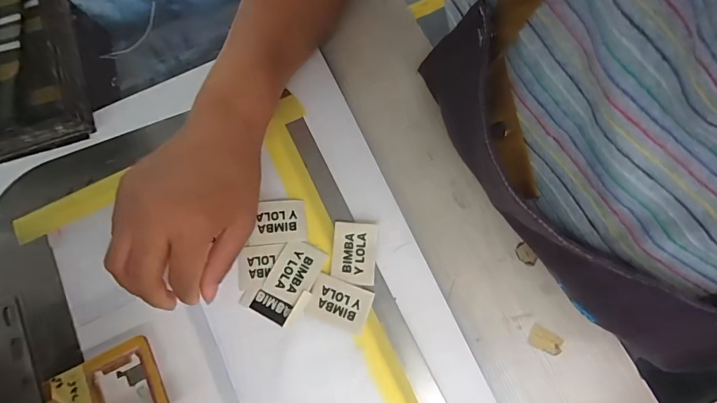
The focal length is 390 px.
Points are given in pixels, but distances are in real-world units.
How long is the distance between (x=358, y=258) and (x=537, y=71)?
18.2 centimetres

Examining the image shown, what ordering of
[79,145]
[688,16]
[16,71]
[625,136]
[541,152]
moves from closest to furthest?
[688,16] < [625,136] < [541,152] < [16,71] < [79,145]

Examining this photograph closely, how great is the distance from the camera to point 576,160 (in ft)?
0.74

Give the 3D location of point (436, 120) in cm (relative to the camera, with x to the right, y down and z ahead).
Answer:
(7.3, -7.6, 36.2)

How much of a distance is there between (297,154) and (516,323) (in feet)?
0.76

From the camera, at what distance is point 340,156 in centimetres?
34.5

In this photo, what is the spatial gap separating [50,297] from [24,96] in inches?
6.45

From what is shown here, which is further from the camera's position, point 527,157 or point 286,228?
point 286,228

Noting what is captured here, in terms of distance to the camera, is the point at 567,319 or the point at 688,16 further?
the point at 567,319

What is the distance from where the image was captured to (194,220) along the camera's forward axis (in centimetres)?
23.7

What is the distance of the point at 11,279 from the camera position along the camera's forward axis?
1.041 ft

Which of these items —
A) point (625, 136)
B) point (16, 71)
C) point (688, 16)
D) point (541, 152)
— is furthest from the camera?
point (16, 71)

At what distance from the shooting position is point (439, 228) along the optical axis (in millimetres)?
333

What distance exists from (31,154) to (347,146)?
0.928ft

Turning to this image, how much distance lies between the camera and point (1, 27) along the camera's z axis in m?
0.32

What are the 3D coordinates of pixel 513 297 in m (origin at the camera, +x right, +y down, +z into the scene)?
(0.129, 0.080, 0.321)

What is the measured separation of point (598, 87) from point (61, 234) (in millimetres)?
406

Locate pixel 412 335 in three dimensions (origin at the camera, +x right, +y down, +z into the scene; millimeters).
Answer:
(42, 104, 300)

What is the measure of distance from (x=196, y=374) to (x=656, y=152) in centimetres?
33.6

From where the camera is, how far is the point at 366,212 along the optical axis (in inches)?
12.63

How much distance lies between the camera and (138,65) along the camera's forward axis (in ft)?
1.20

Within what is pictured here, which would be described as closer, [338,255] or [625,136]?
[625,136]

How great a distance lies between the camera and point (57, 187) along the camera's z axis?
342 mm
